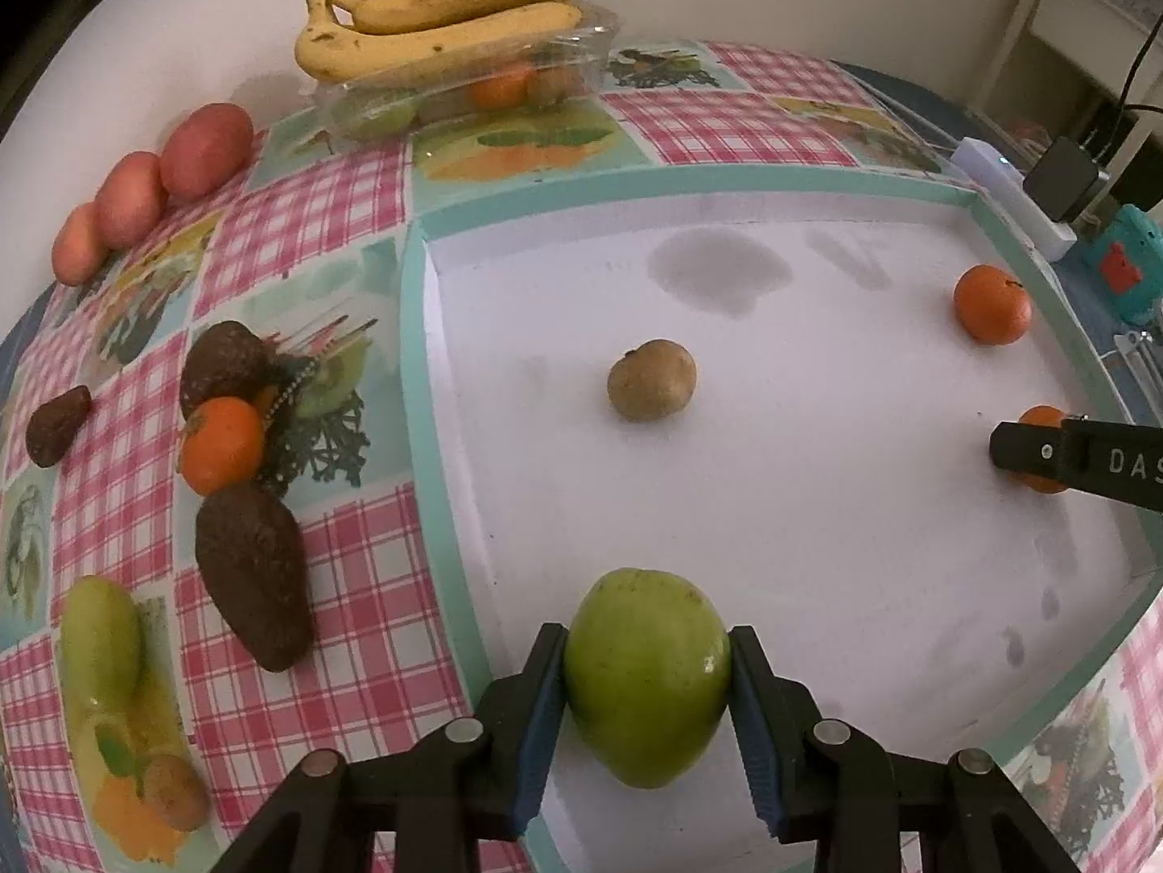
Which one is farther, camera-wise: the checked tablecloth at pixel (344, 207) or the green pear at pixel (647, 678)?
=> The checked tablecloth.
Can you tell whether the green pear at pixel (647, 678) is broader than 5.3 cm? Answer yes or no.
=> No.
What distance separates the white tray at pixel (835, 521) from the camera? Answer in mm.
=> Around 149 mm.
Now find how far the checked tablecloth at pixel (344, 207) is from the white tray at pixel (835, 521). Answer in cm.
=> Around 25.9 cm.
